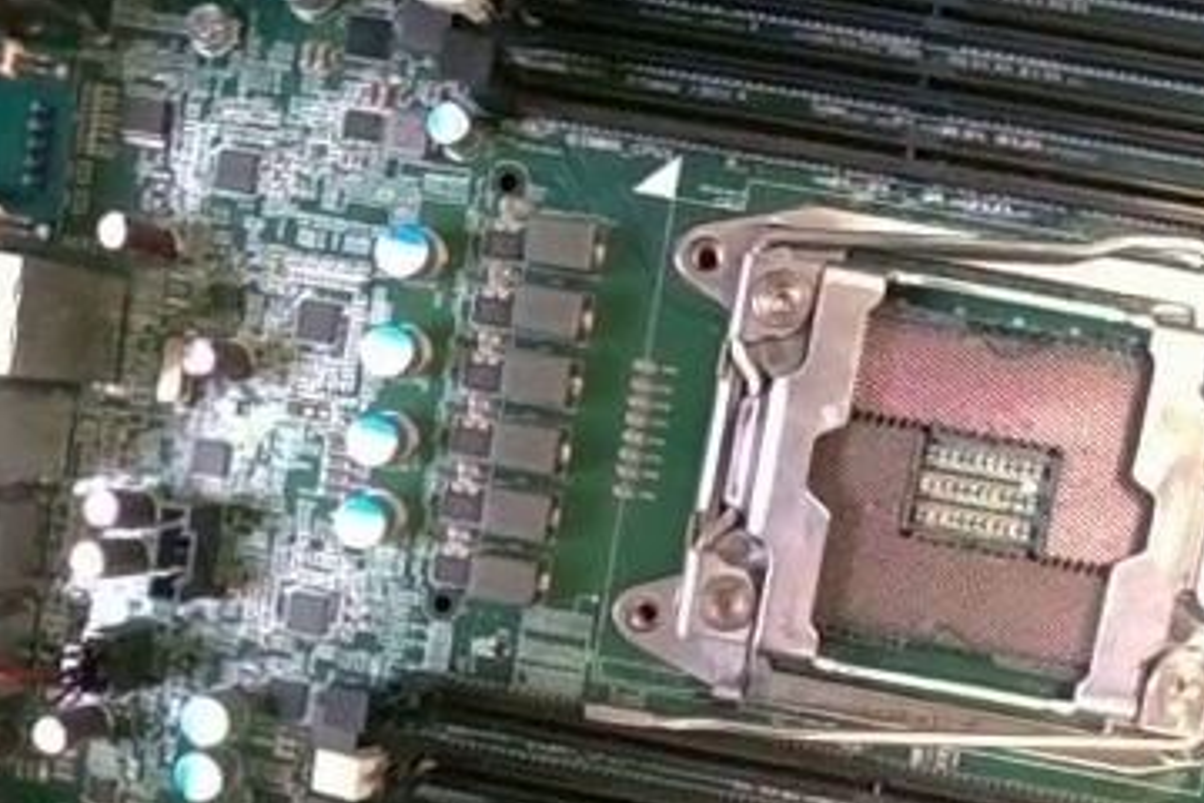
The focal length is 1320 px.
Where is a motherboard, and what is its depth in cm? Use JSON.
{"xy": [1048, 426], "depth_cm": 19.7}
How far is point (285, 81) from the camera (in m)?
0.203
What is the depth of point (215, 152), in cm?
20.5
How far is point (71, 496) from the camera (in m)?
0.212
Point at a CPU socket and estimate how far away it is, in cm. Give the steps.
Position in the image: (981, 493)
Opposite edges: (955, 745), (1018, 241)
Size in the image = √((1018 - 955)² + (745 - 241)²) = 508 px
Actual size ≈ 7.6 cm
Depth = focal length · actual size / size in the image = 1320 · 7.6 / 508 = 19.7 cm
